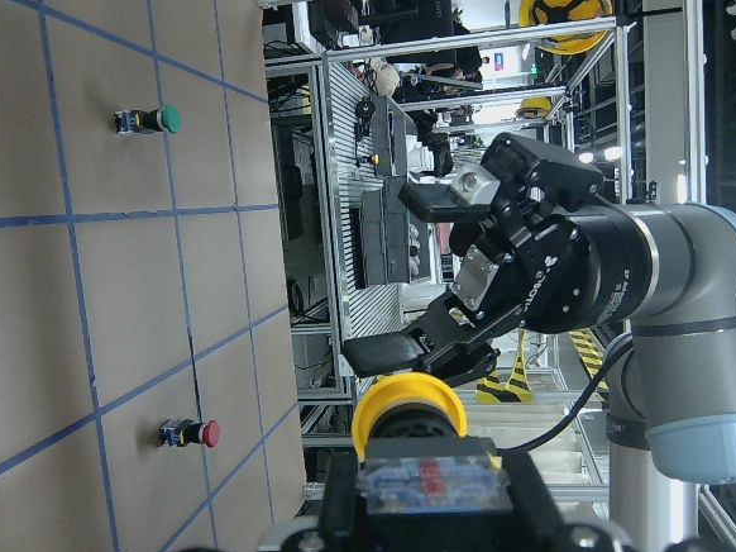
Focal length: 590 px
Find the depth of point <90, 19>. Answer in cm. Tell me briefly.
Measured from the camera, point <90, 19> is 76.1cm away.

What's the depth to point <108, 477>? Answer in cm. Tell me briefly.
From the lens, point <108, 477> is about 74.8cm away.

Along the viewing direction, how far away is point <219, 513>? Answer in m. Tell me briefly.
Point <219, 513> is at a depth of 1.038m.

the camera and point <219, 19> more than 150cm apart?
No

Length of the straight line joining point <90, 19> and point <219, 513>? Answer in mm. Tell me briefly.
Between point <90, 19> and point <219, 513>, the distance is 802mm.

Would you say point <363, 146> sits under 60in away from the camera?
No

